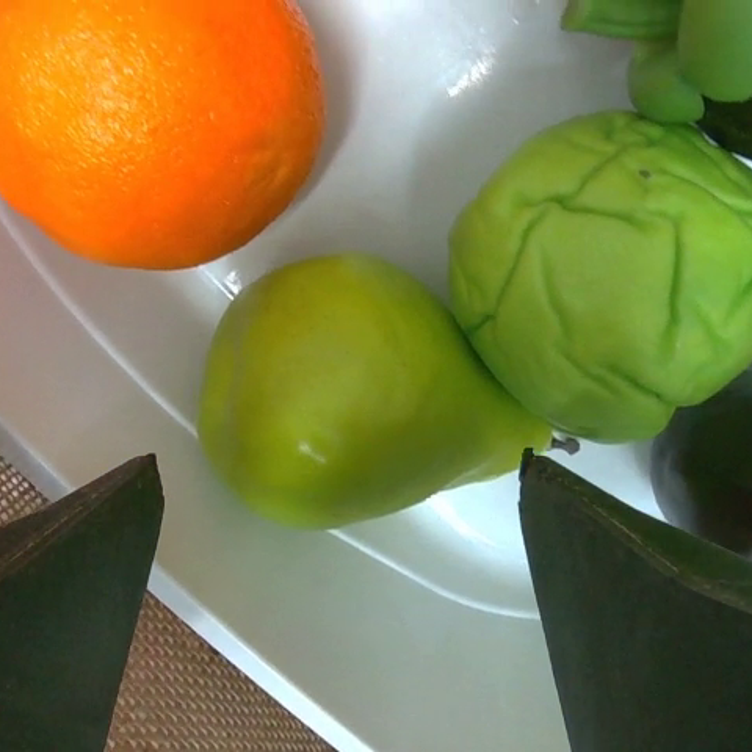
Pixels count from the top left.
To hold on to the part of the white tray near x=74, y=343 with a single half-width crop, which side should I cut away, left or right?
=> right
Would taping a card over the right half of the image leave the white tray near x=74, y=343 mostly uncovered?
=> yes
